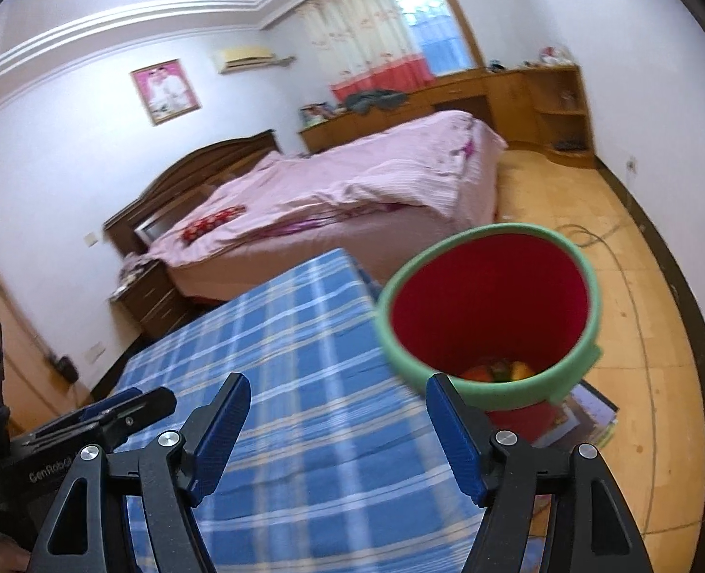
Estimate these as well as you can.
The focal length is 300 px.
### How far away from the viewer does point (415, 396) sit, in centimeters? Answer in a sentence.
The estimated depth of point (415, 396) from the camera is 24.7 cm.

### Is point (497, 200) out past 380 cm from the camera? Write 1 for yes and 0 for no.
0

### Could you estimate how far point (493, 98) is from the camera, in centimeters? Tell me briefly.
Point (493, 98) sits 220.6 cm from the camera.

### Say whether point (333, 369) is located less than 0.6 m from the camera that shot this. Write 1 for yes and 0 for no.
1

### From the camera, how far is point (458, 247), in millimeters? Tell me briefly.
The distance from the camera to point (458, 247) is 382 mm.

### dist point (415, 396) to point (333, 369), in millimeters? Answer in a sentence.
Taking depth into account, point (415, 396) and point (333, 369) are 103 mm apart.

